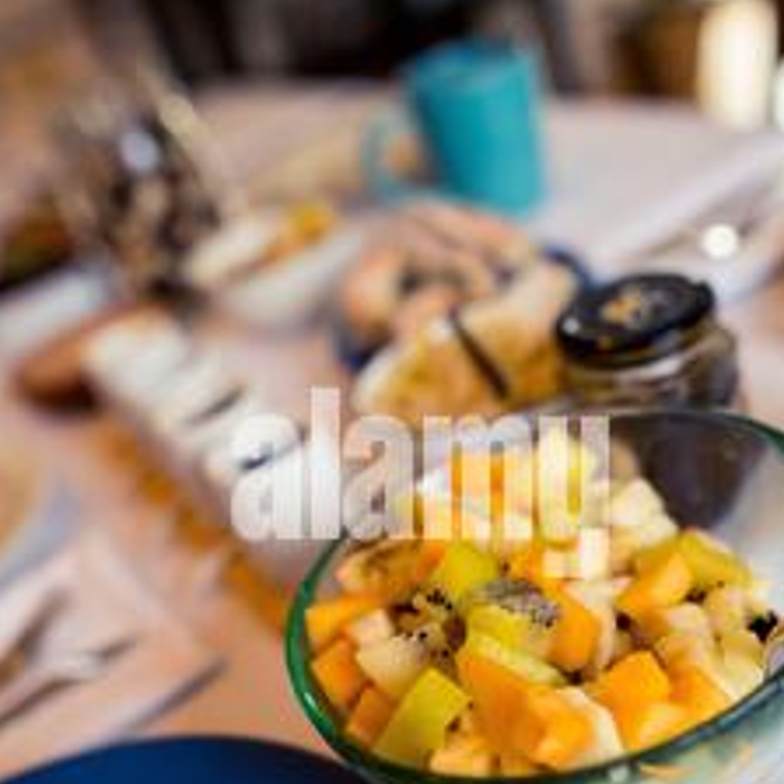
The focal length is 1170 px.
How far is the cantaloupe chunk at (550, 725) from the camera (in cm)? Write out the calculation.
Edges: (515, 732), (596, 731)
Actual size ≈ 2.7 cm
Size in the image = √((596 − 515)² + (732 − 731)²) = 81 px
Distance = focal length × actual size ÷ size in the image = 1170 × 2.7 ÷ 81 = 39.0 cm
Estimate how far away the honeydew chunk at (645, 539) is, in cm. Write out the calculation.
Edges: (611, 557), (677, 524)
Actual size ≈ 3.2 cm
Size in the image = √((677 − 611)² + (557 − 524)²) = 74 px
Distance = focal length × actual size ÷ size in the image = 1170 × 3.2 ÷ 74 = 50.6 cm
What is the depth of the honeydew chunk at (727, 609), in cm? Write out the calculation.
Edges: (704, 613), (751, 613)
Actual size ≈ 1.8 cm
Size in the image = 751 − 704 = 47 px
Distance = focal length × actual size ÷ size in the image = 1170 × 1.8 ÷ 47 = 44.8 cm
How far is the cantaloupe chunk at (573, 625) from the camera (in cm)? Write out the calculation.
Edges: (571, 590), (570, 672)
Actual size ≈ 3.1 cm
Size in the image = √((571 − 570)² + (672 − 590)²) = 82 px
Distance = focal length × actual size ÷ size in the image = 1170 × 3.1 ÷ 82 = 44.2 cm
